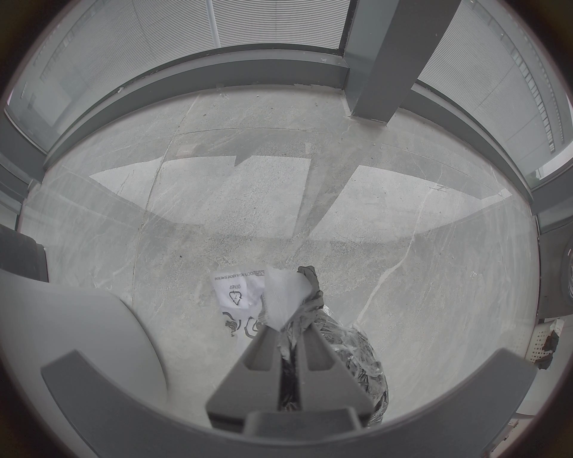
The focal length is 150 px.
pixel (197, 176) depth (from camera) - 21.2 centimetres
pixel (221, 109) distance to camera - 26.6 centimetres
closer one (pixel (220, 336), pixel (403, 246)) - pixel (220, 336)
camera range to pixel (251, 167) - 21.4 centimetres
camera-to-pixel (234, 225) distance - 19.4 centimetres
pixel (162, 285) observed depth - 17.3 centimetres
